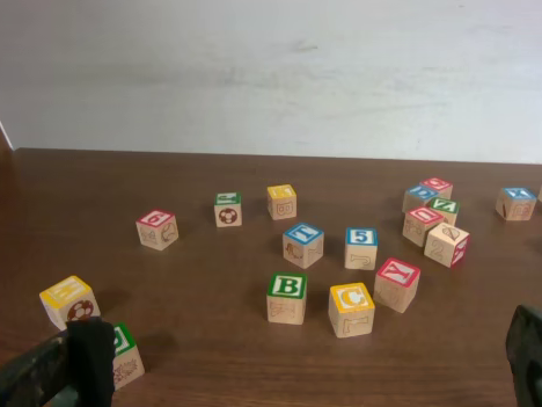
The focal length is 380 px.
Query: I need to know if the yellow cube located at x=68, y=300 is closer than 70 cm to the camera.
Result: yes
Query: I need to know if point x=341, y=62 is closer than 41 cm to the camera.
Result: no
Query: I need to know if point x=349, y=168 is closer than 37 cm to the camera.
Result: no
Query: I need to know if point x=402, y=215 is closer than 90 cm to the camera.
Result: yes
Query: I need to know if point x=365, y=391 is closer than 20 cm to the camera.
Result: no
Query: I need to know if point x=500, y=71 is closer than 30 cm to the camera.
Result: no
